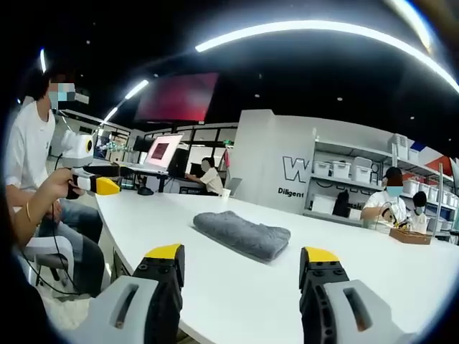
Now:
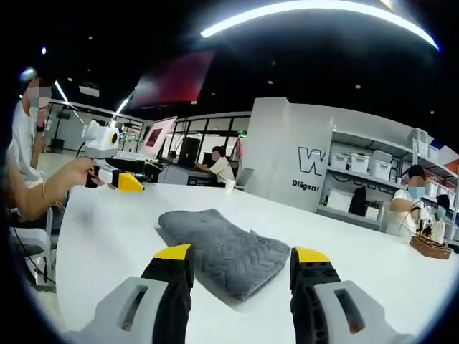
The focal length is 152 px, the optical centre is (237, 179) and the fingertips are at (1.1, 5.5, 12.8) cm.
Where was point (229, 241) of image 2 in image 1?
[245, 231]
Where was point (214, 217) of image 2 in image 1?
[231, 216]
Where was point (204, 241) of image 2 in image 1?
[229, 232]
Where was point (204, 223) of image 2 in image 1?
[226, 220]
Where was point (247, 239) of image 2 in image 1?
[258, 229]
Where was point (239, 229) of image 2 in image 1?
[251, 223]
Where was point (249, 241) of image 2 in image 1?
[262, 229]
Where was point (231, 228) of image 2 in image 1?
[245, 223]
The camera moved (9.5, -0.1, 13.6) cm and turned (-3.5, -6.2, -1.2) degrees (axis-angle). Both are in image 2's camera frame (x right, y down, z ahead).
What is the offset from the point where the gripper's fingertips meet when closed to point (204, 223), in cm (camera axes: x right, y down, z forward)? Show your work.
Same point in image 1: (226, 220)
Lens distortion: small
Without the rotation = (226, 220) rotated by (3.5, 6.2, 1.2) degrees = (242, 210)
Disparity in x = 242 - 204 = 38 px
Pixels from centre = 242 - 237 = 5 px
Depth = (focal length · move right - pixels from centre · move ahead) / disparity = (152 · 9.5 - 5 · 13.6) / 38 = (1444 - 68) / 38 = 1376 / 38 = 36.2 cm
Right of the camera ≈ -8.3 cm
Down from the camera ≈ 11.0 cm
From the fingertips = (right, down, depth) - fingertips = (-8.3, 11.0, 36.2) - (1.1, 5.5, 12.8) = (-9.4, 5.5, 23.4) cm
Between the fingers? no
